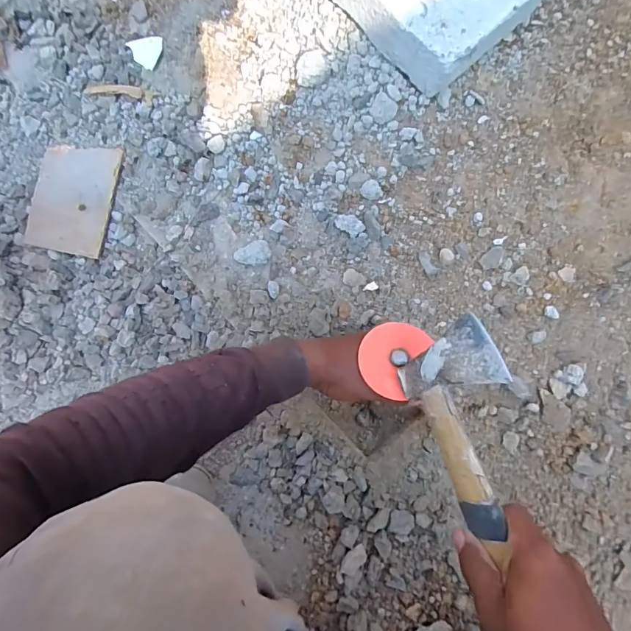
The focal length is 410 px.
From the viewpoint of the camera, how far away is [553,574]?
26.2 cm

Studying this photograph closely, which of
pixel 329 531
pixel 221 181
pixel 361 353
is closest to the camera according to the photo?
pixel 361 353

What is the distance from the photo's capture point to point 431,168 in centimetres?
53.4

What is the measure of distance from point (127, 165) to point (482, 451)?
619 millimetres

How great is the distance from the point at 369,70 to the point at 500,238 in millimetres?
272

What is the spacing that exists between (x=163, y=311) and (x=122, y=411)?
0.279 metres

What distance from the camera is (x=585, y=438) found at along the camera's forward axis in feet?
1.706

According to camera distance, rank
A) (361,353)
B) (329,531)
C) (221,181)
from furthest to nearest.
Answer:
1. (221,181)
2. (329,531)
3. (361,353)

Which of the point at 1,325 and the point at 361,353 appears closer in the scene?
the point at 361,353

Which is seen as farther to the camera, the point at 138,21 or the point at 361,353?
the point at 138,21

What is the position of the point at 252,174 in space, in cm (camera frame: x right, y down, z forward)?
(-8.8, -19.9, 57.5)

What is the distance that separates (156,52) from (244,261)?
1.078 ft

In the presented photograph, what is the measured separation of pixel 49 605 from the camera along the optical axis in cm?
13.9

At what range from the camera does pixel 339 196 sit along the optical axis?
0.551 meters

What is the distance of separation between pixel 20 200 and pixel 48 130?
10.7cm

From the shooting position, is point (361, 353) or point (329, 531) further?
point (329, 531)

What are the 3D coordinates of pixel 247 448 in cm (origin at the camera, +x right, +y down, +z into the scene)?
(-8.8, 17.1, 52.9)

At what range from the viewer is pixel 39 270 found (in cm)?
57.1

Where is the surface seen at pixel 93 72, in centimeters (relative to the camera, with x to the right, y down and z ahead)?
(-32.2, -35.1, 58.6)

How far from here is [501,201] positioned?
534 mm

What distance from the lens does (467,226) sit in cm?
53.6

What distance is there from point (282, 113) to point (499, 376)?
17.16 inches

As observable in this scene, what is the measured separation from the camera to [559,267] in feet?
1.745
